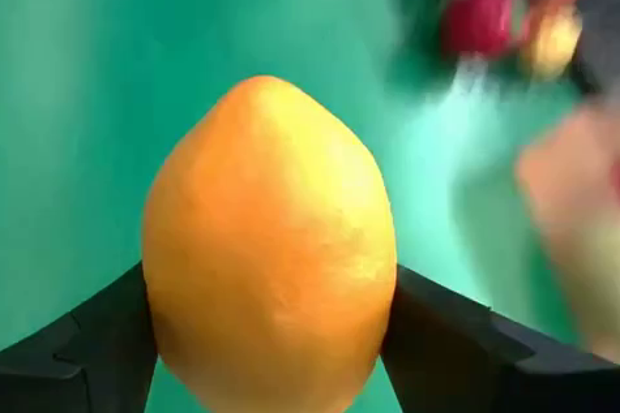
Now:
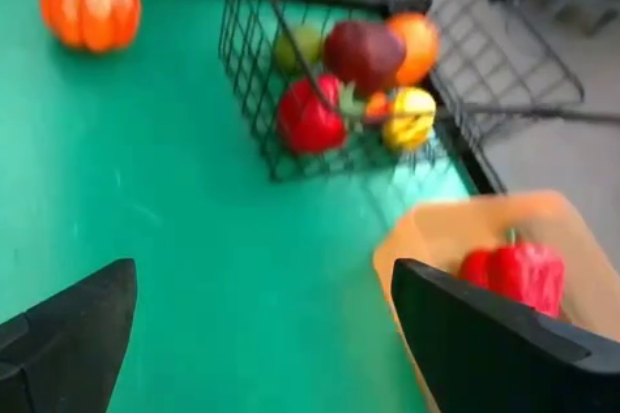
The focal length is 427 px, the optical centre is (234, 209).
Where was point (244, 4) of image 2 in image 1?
out of view
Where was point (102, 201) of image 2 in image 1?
[298, 55]
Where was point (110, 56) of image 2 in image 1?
out of view
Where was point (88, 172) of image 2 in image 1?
[283, 27]
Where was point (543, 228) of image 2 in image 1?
out of view
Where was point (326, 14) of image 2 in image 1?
out of view
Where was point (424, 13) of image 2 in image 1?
out of view
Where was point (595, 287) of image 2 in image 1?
out of view
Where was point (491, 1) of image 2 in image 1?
out of view
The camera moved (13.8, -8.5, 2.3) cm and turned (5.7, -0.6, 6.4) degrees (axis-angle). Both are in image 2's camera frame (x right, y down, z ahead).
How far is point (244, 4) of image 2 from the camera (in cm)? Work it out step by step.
In image 1: out of view, so can't triangulate
Estimated depth ~ 48.5 cm
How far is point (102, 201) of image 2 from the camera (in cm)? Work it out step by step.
In image 1: (298, 55)
Lens distortion: small
Corrected for the turn = (298, 55) rotated by (-5.7, 0.6, -6.4) degrees = (286, 95)
Parallax in x = 286 - 102 = 184 px
Pixels from centre = 286 - 234 = 52 px
Depth = (focal length * move right - pixels from centre * move ahead) / parallax = (427 * 13.8 - 52 * 2.3) / 184 = (5892.6 - 119.6) / 184 = 5773 / 184 = 31.4 cm
